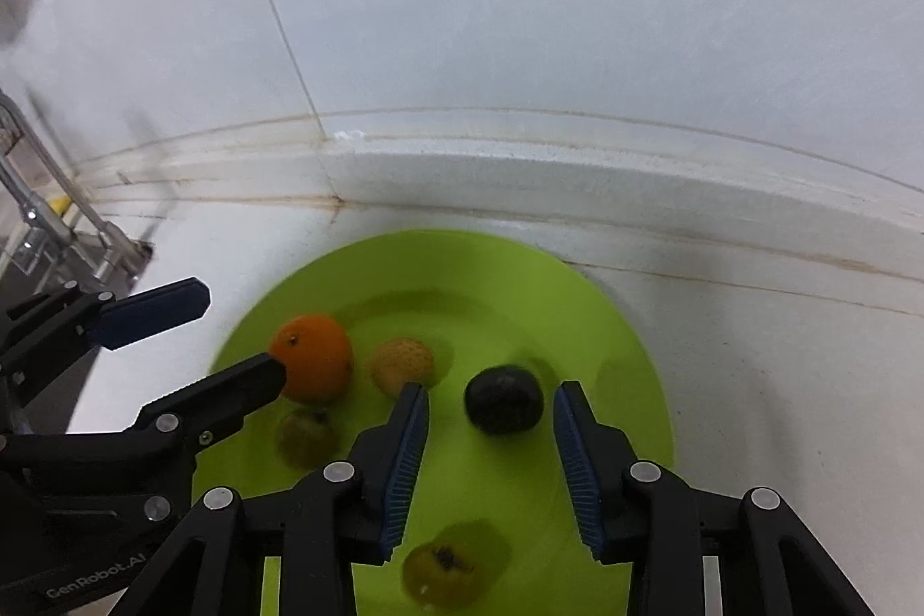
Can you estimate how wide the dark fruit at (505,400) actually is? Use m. 0.029 metres.
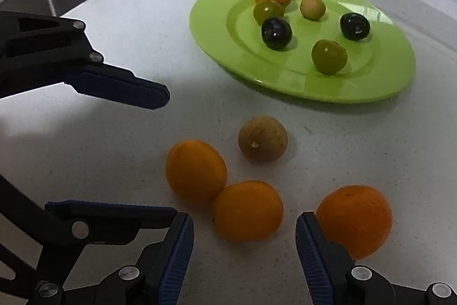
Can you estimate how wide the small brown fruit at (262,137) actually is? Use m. 0.029 metres.
